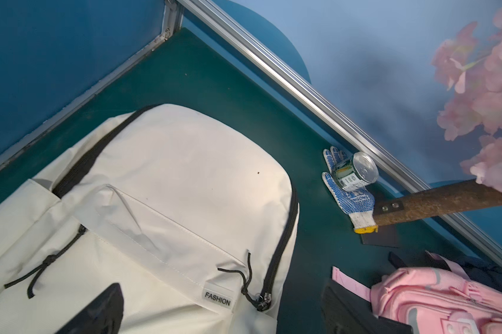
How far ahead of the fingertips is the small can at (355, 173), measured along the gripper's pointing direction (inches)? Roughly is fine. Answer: approx. 13 in
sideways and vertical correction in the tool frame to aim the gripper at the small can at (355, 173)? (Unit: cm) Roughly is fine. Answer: right by 29 cm, down by 12 cm
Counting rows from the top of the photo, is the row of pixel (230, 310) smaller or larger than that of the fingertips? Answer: larger
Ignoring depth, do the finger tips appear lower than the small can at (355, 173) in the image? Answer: yes
